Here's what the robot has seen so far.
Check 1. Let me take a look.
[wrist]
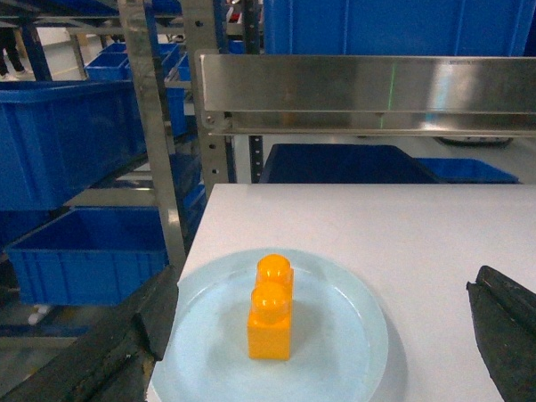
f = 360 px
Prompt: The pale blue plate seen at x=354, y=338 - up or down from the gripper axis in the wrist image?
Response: down

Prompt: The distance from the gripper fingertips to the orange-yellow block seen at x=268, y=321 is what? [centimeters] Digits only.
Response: 16.3

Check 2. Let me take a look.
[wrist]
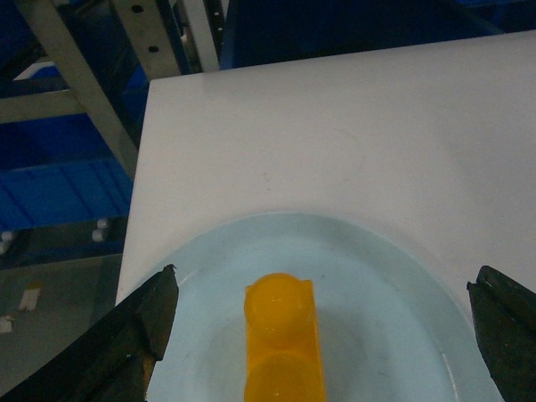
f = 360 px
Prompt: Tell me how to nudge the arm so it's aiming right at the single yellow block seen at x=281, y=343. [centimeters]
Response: left 1.2 and down 4.4

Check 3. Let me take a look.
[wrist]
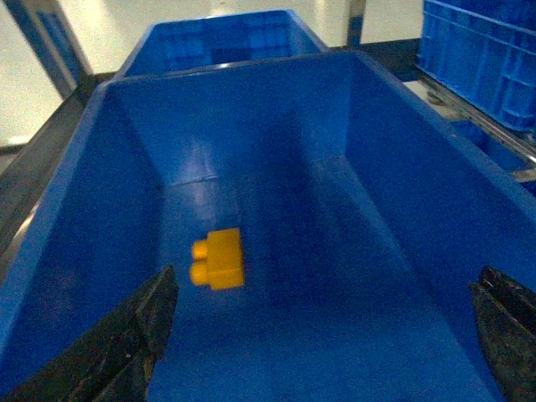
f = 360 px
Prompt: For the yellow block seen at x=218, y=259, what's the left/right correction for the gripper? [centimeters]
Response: left 8.7

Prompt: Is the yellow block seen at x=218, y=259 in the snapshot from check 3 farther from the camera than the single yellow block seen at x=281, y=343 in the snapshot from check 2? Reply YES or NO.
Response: YES

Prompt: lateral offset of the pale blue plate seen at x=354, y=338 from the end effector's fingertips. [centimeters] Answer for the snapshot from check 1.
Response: right 4.4

